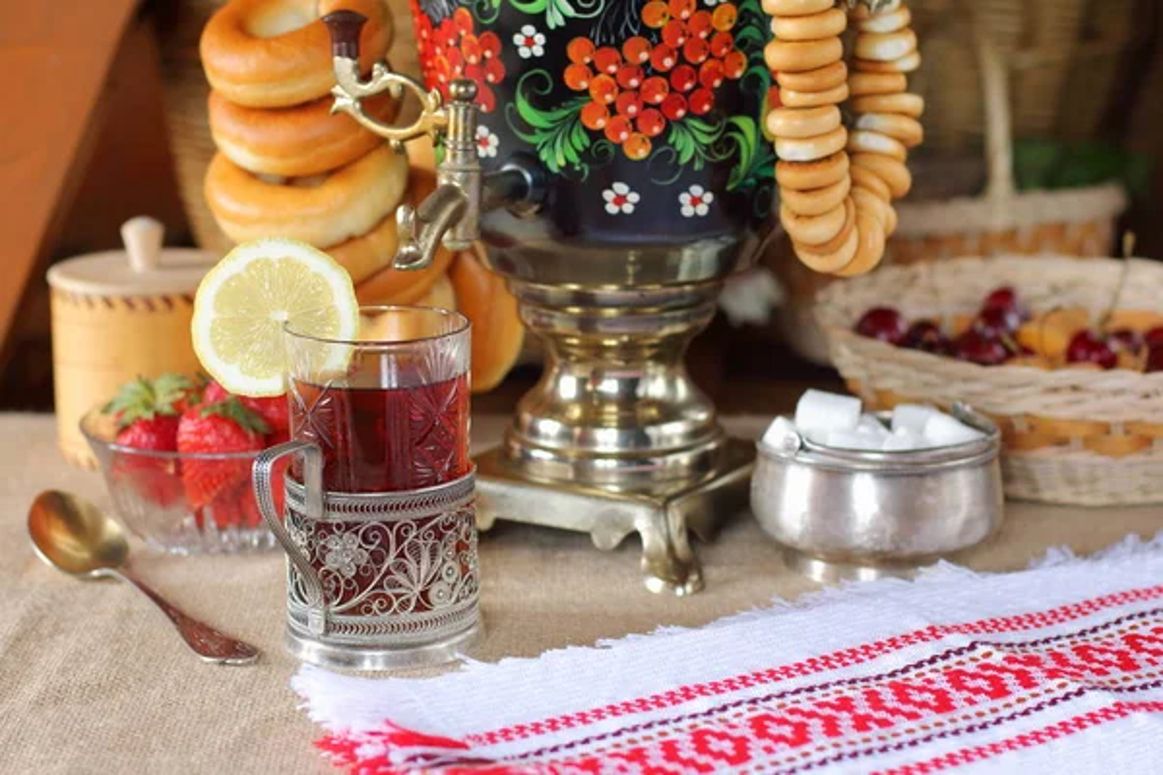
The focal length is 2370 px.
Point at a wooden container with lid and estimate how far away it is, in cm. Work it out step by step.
Position in the image: (119, 324)
Edges: (61, 450), (161, 227)
Apparent size = sqrt((161 - 61)**2 + (450 - 227)**2) = 244 px
Real size ~ 11.4 cm
Distance from the camera = focal length * real size / apparent size = 2370 * 11.4 / 244 = 110.7 cm
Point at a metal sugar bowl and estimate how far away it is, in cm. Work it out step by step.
Position in the image: (877, 502)
Edges: (754, 514), (1001, 491)
Apparent size = sqrt((1001 - 754)**2 + (514 - 491)**2) = 248 px
Real size ~ 9.8 cm
Distance from the camera = focal length * real size / apparent size = 2370 * 9.8 / 248 = 93.7 cm
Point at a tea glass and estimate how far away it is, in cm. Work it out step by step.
Position in the image: (378, 493)
Edges: (375, 667), (378, 307)
Apparent size = sqrt((378 - 375)**2 + (667 - 307)**2) = 360 px
Real size ~ 13.3 cm
Distance from the camera = focal length * real size / apparent size = 2370 * 13.3 / 360 = 87.6 cm
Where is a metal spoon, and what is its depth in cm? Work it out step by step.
Position in the image: (107, 558)
Edges: (33, 502), (249, 663)
Apparent size = sqrt((249 - 33)**2 + (663 - 502)**2) = 269 px
Real size ~ 11.2 cm
Distance from the camera = focal length * real size / apparent size = 2370 * 11.2 / 269 = 98.7 cm
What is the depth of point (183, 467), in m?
0.973
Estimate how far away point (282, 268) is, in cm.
90.4
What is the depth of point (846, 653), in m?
0.860
